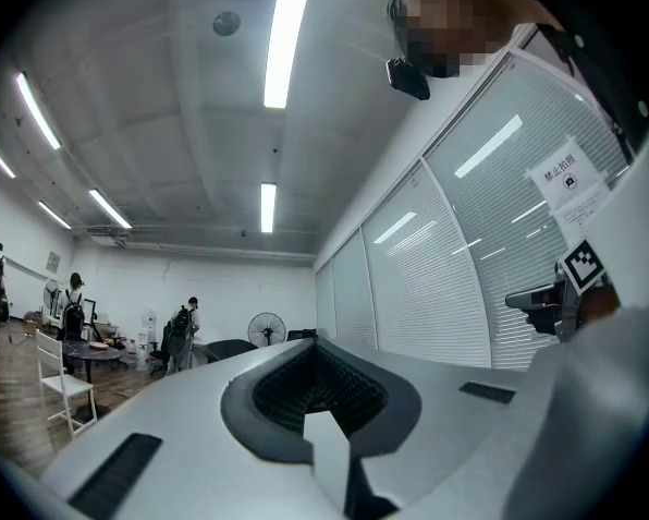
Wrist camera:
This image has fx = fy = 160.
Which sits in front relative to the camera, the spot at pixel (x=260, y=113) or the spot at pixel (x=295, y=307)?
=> The spot at pixel (x=260, y=113).
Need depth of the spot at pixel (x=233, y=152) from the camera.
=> Around 211cm.
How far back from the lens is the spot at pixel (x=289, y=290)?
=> Around 379cm.
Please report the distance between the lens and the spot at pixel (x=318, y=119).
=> Around 179cm.
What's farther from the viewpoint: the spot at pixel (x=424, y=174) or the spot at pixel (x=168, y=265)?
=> The spot at pixel (x=168, y=265).
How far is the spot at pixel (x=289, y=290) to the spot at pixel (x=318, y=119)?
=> Around 337cm.
